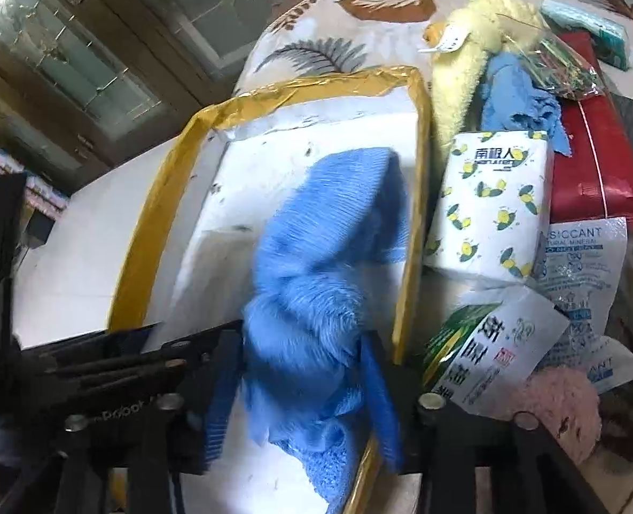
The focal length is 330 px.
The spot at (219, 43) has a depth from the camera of 0.947 meters.
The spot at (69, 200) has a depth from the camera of 1.882 meters.
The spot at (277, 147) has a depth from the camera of 0.243 meters.
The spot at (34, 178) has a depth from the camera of 1.620 meters.
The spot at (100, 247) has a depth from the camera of 1.284 meters.
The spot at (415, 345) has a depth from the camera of 0.149 meters.
